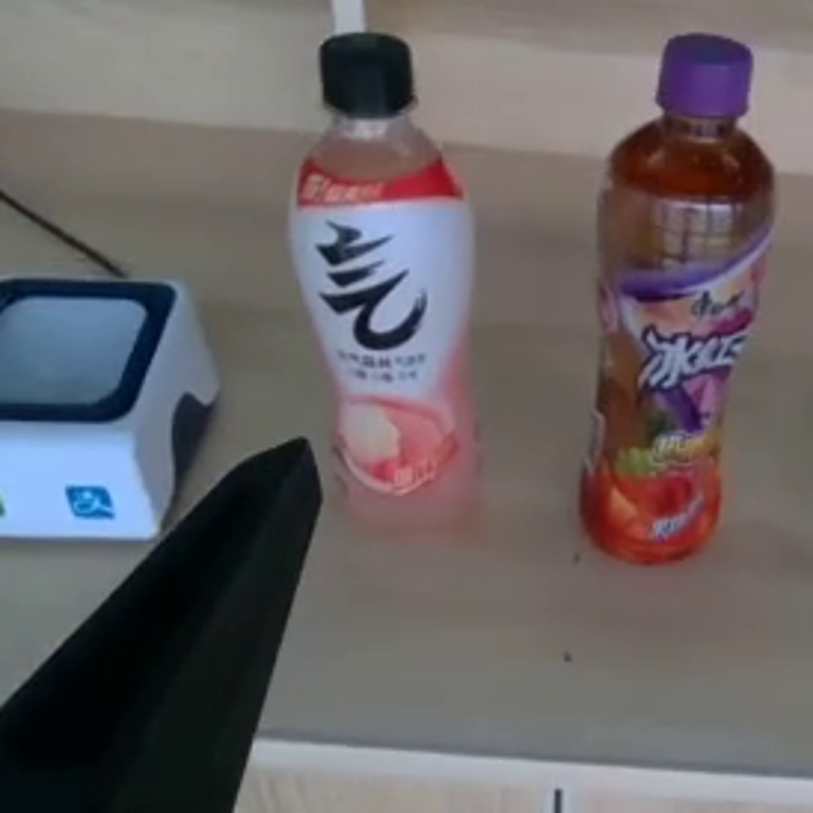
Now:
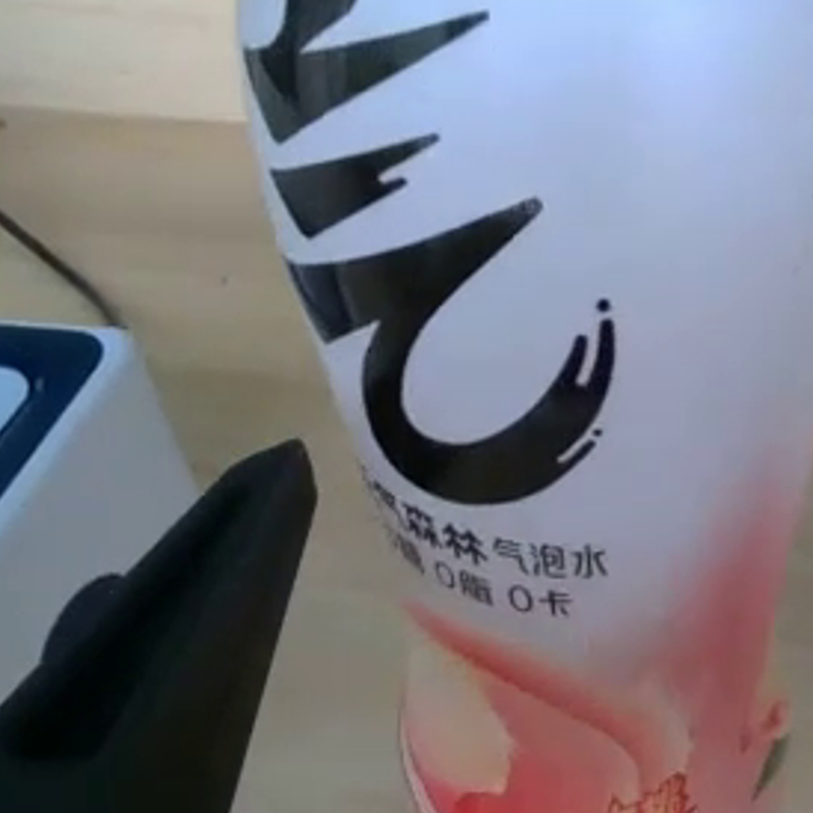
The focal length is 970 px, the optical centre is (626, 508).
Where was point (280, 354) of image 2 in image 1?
[221, 286]
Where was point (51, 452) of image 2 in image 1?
[165, 337]
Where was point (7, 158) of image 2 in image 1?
out of view
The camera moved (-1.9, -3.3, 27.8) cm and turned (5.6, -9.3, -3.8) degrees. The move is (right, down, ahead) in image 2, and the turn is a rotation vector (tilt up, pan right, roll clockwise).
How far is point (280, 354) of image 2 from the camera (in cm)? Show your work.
In image 1: (221, 286)
Lens distortion: small
Corrected for the turn = (221, 286) rotated by (-5.6, 9.3, 3.8) degrees = (412, 373)
Parallax in x = 412 − 280 = 132 px
Pixels from centre = 412 − 626 = -214 px
Depth = (focal length × move right − pixels from centre × move ahead) / parallax = (970 × (-1.9) − (-214) × 27.8) / 132 = (-1843 − (-5949.2)) / 132 = 4106.2 / 132 = 31.1 cm
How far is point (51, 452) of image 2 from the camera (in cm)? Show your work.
In image 1: (165, 337)
Lens distortion: small
Corrected for the turn = (165, 337) rotated by (-5.6, 9.3, 3.8) degrees = (358, 418)
Parallax in x = 358 − 51 = 307 px
Pixels from centre = 358 − 626 = -268 px
Depth = (focal length × move right − pixels from centre × move ahead) / parallax = (970 × (-1.9) − (-268) × 27.8) / 307 = (-1843 − (-7450.4)) / 307 = 5607.4 / 307 = 18.3 cm
